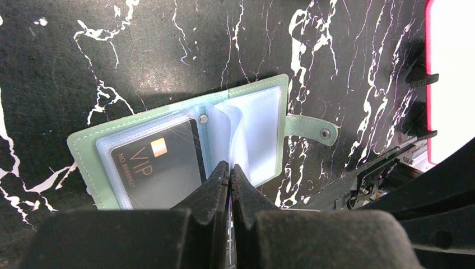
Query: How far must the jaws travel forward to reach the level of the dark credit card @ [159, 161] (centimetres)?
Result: 1.1
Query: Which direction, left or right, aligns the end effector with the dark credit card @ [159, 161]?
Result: left
